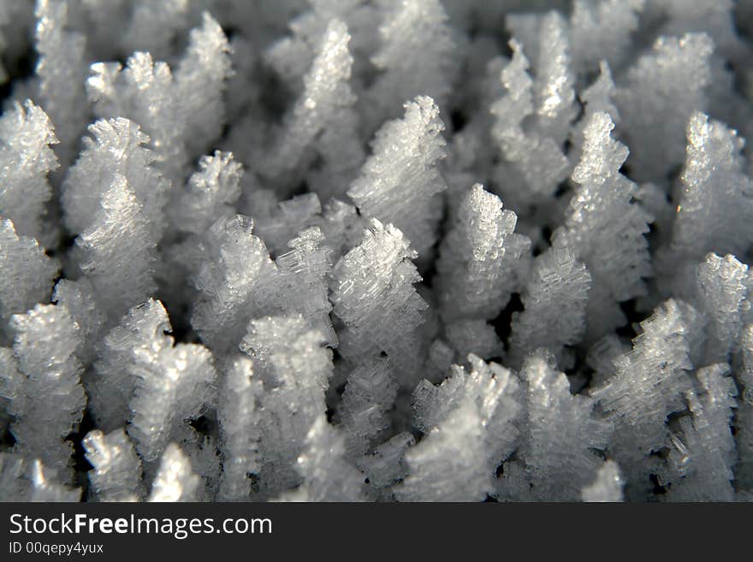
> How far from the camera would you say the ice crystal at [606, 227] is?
10.1 cm
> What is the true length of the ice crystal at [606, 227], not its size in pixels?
2.0 cm
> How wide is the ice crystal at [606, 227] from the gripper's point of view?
0.9 cm
